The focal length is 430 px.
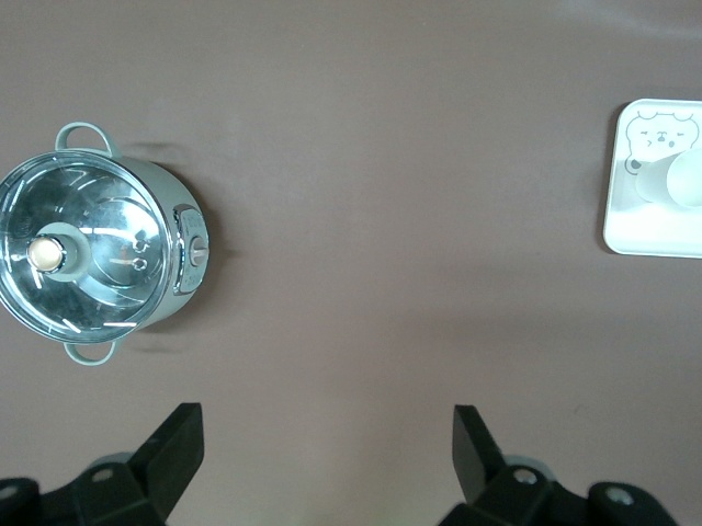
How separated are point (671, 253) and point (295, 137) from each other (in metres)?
0.58

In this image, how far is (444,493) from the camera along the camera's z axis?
691 millimetres

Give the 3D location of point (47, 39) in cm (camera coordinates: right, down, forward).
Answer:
(-45.1, -33.5, 62.1)

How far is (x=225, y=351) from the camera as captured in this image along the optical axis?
67.3 centimetres

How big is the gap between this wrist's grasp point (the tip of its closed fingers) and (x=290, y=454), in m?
0.59

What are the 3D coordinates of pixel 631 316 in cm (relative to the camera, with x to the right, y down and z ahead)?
(42.3, 7.4, 64.5)

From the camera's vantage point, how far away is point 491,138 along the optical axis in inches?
24.36

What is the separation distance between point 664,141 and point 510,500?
0.70m

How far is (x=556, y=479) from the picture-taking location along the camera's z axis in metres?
0.68

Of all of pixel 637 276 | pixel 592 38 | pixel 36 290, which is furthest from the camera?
pixel 637 276

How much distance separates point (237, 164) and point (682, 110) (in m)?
0.65

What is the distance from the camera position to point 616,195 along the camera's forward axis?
2.031 ft

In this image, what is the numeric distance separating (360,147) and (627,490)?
0.58m

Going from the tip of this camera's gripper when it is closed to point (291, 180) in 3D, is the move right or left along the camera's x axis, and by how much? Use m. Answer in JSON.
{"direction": "left", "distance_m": 0.084}

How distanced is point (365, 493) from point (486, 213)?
1.612ft

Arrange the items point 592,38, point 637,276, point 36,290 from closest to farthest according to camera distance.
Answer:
point 36,290 → point 592,38 → point 637,276

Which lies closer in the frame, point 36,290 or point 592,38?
point 36,290

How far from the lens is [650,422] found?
665 mm

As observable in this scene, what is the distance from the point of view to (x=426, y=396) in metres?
0.67

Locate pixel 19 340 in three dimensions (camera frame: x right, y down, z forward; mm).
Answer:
(-542, 117, 682)

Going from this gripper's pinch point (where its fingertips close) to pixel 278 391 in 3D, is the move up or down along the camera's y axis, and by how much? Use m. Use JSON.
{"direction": "down", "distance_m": 0.136}

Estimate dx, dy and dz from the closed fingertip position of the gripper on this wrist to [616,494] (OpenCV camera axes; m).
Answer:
(0.069, -0.011, -0.069)

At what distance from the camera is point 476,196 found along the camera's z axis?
63.0 centimetres

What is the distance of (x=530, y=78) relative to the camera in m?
0.61

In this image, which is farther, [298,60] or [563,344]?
[563,344]

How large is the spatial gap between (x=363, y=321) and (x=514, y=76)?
42.3 centimetres
